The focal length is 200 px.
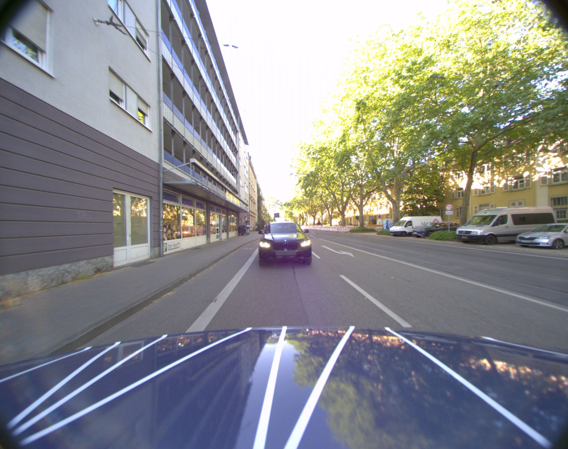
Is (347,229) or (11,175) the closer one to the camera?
(11,175)

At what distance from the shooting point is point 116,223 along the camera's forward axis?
626cm

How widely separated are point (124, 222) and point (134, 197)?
975 mm

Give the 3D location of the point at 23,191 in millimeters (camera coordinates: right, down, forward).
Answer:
(-5030, -679, 3841)

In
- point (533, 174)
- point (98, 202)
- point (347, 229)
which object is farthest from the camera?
point (347, 229)

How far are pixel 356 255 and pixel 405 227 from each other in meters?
16.5

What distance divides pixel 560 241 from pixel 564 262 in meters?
5.85

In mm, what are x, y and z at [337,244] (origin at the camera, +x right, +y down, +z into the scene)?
(4084, 1393, 15652)

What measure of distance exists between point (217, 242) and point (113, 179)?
1127cm

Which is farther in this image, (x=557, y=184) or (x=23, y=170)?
(x=557, y=184)

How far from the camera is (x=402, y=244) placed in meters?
14.7

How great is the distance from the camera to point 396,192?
27.0 metres

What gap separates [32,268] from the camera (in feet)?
13.0

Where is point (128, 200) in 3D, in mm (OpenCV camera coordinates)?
(-5289, -898, 6715)

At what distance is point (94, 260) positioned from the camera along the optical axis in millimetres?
5347

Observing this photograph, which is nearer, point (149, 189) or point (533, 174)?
point (149, 189)

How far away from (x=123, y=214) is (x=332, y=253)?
29.8ft

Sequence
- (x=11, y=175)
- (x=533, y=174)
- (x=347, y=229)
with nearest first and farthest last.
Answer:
(x=11, y=175) → (x=533, y=174) → (x=347, y=229)

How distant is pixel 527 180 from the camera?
72.5 feet

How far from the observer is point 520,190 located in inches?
893

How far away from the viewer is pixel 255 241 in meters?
19.6

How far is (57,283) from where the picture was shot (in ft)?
14.5

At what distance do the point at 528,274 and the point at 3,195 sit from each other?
12.7 meters
